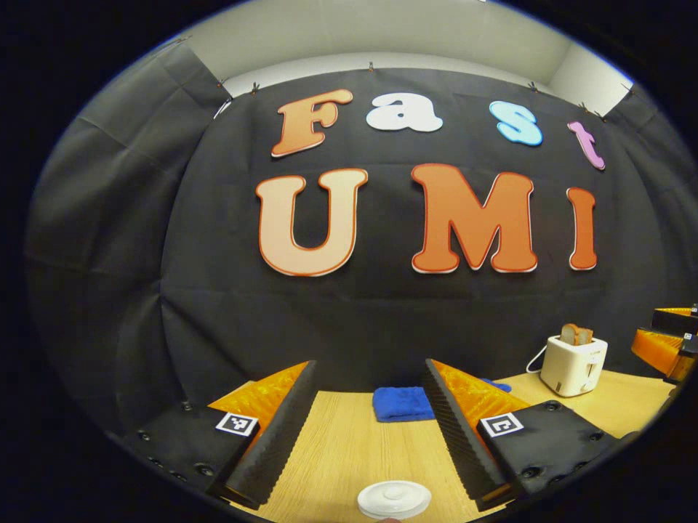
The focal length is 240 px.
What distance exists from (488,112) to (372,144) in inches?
18.83

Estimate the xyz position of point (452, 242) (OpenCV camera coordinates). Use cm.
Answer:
(25.3, -5.5, 52.8)

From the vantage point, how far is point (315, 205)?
1.943ft

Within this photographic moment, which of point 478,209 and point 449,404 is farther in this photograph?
point 478,209

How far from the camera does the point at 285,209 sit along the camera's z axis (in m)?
0.601

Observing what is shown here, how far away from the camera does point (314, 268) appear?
578 millimetres

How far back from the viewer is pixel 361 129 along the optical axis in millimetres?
593

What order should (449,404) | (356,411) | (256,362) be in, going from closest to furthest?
1. (449,404)
2. (356,411)
3. (256,362)

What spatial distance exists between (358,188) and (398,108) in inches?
14.48

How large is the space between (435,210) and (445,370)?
19.54 inches

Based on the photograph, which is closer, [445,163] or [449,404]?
[449,404]

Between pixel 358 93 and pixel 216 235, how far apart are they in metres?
0.721

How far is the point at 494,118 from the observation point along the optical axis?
54.1cm

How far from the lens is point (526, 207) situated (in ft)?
1.606

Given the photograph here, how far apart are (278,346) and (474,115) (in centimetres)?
103.9

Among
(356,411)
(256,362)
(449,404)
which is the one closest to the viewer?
(449,404)

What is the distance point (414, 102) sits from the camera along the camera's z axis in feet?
1.899

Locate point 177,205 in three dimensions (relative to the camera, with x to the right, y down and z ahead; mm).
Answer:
(-565, -207, 585)

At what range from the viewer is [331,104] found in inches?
24.64

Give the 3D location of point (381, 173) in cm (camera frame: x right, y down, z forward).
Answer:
(8.1, -26.2, 56.7)

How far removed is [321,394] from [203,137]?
1.117 meters

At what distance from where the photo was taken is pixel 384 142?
1.889 feet

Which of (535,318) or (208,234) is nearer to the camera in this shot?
(535,318)
